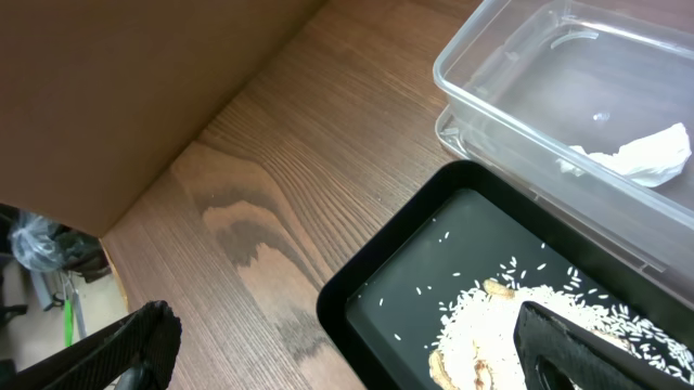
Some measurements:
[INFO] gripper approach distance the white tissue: 164 mm.
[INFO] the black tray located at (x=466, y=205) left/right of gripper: Right.
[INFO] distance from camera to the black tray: 319 mm.
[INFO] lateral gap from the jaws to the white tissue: Right: 216 mm.
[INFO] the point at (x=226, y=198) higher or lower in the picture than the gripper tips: Higher.
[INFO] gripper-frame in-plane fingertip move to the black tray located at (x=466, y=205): Right: 109 mm, down: 76 mm.
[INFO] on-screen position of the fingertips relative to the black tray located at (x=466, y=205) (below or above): Below.
